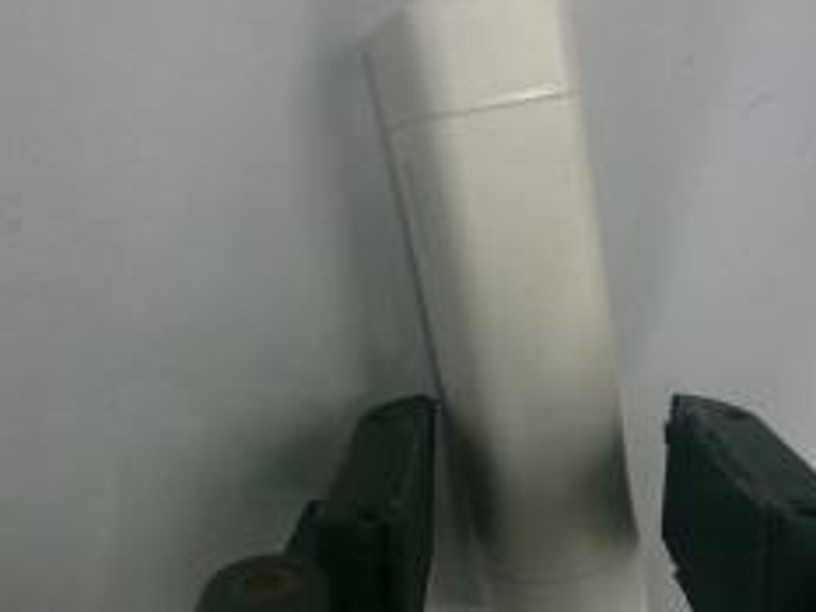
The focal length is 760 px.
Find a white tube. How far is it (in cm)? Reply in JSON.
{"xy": [471, 57], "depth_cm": 7.4}
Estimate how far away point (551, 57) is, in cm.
7.6
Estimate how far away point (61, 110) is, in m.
0.086
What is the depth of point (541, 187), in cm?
7.9
